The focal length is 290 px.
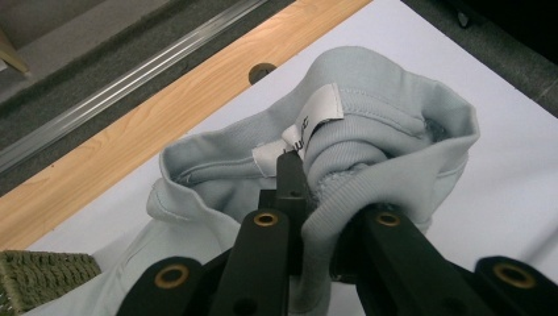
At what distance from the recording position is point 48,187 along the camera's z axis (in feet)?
1.274

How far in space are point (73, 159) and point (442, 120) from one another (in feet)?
1.505

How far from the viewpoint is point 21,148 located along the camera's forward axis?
1081 mm

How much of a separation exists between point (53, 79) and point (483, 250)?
1.517 m

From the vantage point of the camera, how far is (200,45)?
1235mm

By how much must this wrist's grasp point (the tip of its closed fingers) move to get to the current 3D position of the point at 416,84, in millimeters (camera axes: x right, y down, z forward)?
(45, -37, 1)

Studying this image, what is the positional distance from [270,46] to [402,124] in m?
0.397

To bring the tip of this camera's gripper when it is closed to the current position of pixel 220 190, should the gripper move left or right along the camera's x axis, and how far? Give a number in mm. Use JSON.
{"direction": "left", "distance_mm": 47}

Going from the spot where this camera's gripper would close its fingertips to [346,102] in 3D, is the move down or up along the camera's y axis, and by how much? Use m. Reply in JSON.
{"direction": "up", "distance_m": 0.028}

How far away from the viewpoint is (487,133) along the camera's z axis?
1.247ft

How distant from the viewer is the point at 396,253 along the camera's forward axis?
0.061 m

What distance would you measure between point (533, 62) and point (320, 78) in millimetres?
1637

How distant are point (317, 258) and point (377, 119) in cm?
5.4

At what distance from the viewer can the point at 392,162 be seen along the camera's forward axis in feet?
0.275

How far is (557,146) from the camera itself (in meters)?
0.371

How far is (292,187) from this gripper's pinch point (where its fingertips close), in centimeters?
2.5

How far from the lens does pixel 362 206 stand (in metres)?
0.079

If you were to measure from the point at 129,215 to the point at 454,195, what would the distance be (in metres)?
0.405

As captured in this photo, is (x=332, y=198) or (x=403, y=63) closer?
(x=332, y=198)

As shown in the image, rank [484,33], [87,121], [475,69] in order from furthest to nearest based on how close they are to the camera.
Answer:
[484,33]
[87,121]
[475,69]

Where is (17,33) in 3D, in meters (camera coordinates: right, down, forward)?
(-1.160, -0.553, 1.262)

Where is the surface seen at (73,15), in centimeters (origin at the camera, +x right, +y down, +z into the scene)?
(-94.1, -65.3, 129.2)

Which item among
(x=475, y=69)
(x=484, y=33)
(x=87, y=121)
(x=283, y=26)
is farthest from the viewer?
(x=484, y=33)

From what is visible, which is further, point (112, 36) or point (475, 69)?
point (112, 36)

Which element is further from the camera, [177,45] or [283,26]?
[177,45]

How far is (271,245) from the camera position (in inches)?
2.54

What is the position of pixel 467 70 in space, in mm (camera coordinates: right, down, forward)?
(277, -129, 416)
